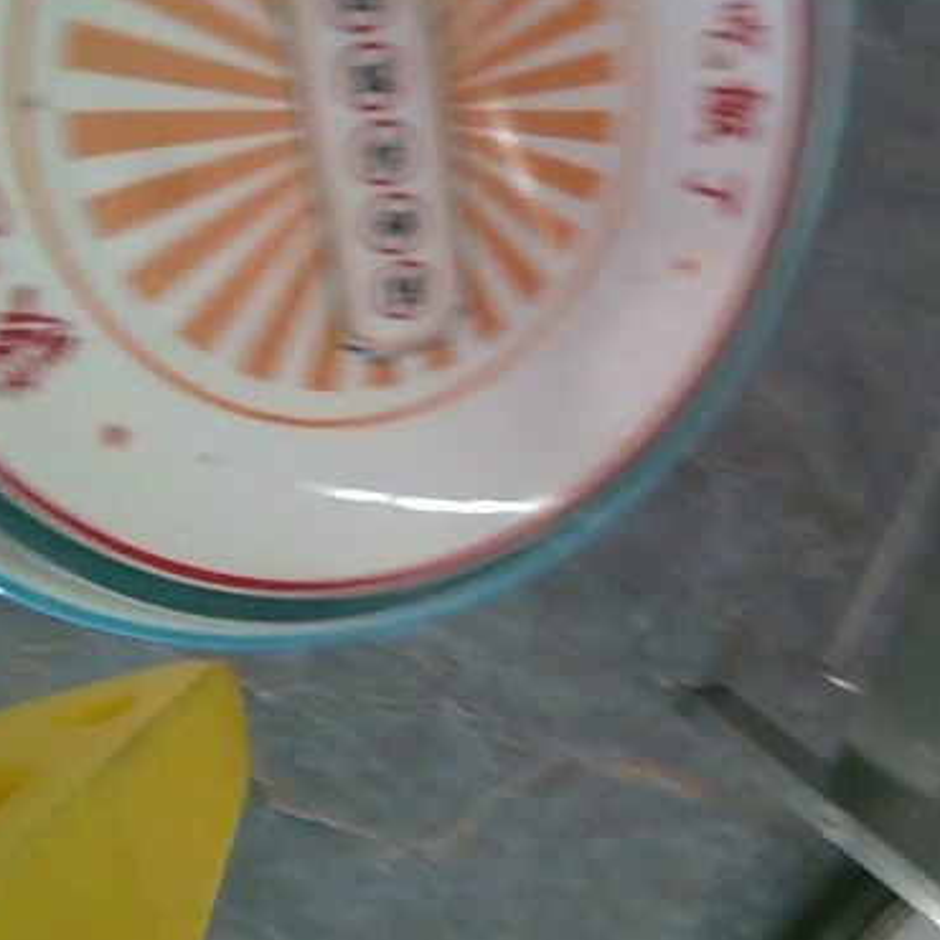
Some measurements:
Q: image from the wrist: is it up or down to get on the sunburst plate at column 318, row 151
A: up
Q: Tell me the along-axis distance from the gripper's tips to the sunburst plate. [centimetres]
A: approx. 9.6cm
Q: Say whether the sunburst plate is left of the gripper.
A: yes
